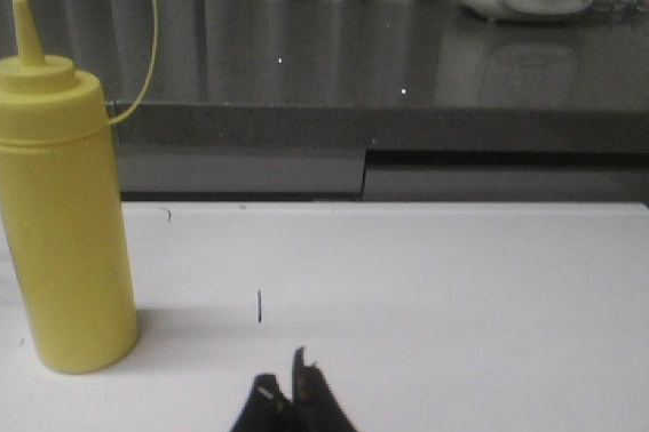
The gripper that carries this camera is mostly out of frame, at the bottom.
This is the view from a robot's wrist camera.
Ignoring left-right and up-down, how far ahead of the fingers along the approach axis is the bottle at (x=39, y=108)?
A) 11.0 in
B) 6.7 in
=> B
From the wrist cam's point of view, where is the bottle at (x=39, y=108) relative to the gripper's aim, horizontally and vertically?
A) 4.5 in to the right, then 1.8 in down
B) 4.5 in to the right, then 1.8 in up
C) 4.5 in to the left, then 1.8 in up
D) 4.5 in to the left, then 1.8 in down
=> C
